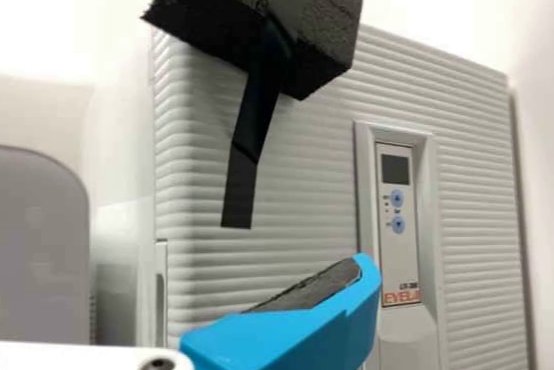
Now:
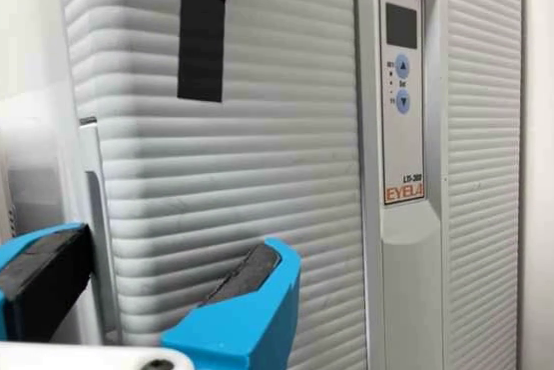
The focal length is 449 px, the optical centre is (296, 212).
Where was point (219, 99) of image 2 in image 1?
[249, 226]
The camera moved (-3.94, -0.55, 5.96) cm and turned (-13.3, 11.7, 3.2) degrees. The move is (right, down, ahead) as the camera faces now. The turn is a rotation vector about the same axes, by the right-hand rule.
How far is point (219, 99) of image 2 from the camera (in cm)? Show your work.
Match in image 1: (249, 226)
Lens distortion: small
With the camera's turn undone = (249, 226) rotated by (13.3, -11.7, -3.2) degrees = (148, 124)
Disparity in x = 148 - 219 = -71 px
Pixels from centre = 148 - 296 = -148 px
Depth = (focal length * move right - pixels from centre * move ahead) / disparity = (449 * (-3.94) - (-148) * 5.96) / (-71) = (-1769.06 - (-882.08)) / (-71) = -886.98 / (-71) = 12.5 cm
